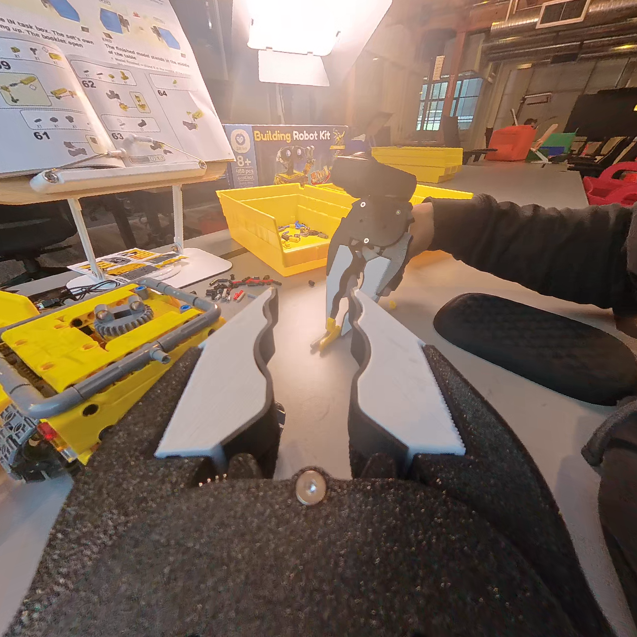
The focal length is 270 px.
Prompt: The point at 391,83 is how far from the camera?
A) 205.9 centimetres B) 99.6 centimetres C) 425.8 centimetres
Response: C

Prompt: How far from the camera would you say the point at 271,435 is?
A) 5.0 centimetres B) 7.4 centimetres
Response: B

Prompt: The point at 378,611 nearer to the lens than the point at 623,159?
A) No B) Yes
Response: B

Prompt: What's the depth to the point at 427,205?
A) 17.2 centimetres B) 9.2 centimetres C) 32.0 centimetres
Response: C

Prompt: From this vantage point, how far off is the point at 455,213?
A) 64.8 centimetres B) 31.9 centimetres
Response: B

